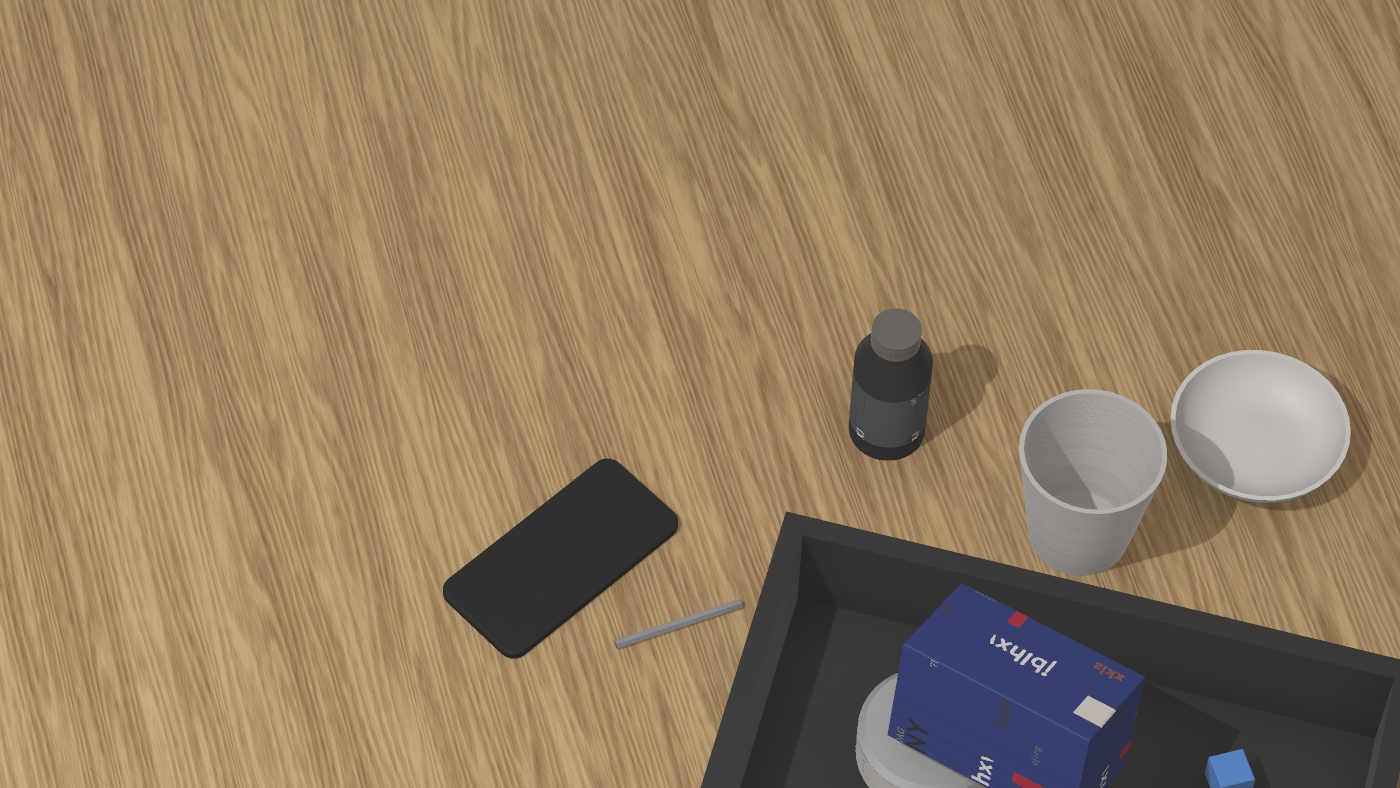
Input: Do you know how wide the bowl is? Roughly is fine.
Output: Close to 0.1 metres.
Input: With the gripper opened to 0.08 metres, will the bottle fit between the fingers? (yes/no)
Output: Yes
